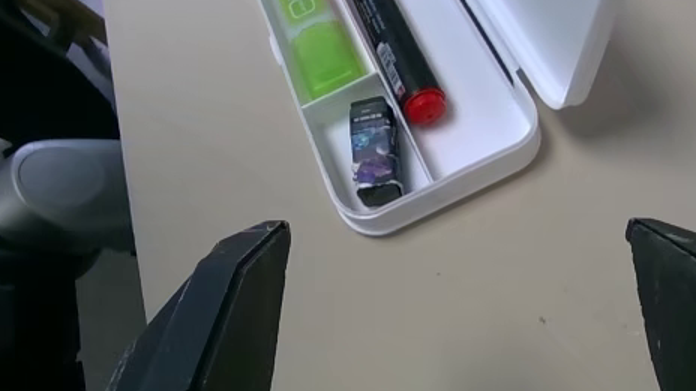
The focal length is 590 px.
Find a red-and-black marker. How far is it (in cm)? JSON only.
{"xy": [404, 65], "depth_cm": 24.0}
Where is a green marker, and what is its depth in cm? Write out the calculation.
Position in the image: (327, 62)
Opposite edges: (283, 21), (327, 2)
Size in pixels = √((327 - 283)² + (21 - 2)²) = 48 px
True size ≈ 2.2 cm
Distance from the camera = focal length · true size / size in pixels = 590 · 2.2 / 48 = 27.0 cm
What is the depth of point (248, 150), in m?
0.261
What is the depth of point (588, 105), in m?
0.234
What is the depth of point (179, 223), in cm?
25.3
